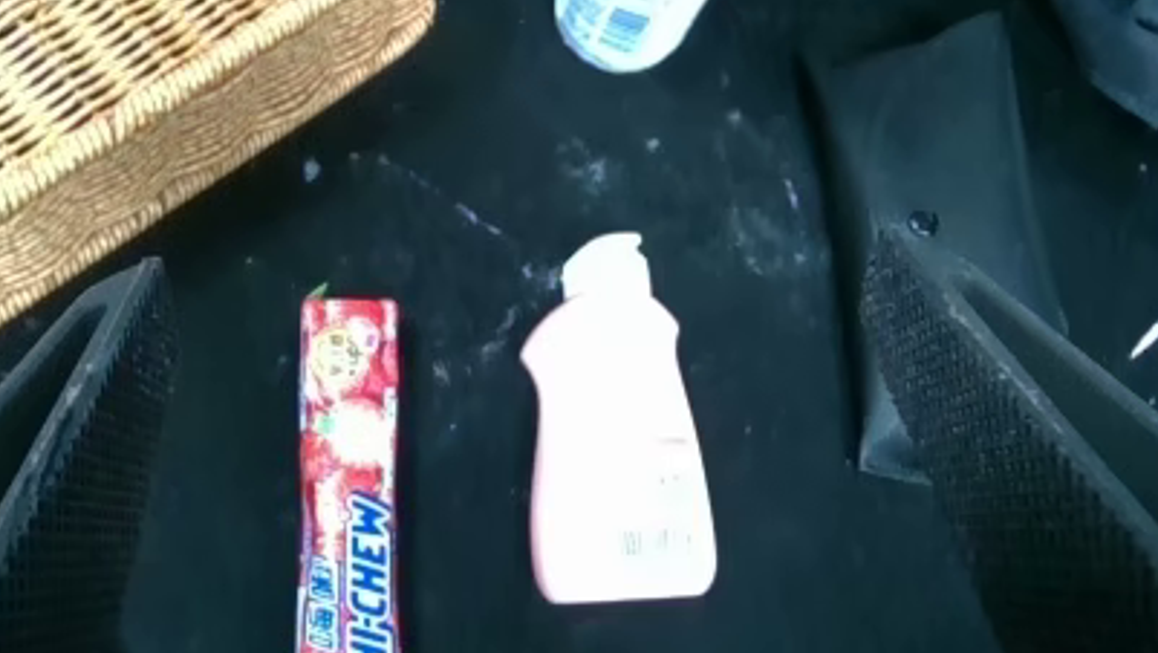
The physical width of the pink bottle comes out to 4.6 cm.
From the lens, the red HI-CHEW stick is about 27.1 cm away.
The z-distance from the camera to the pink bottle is 27.8 cm.
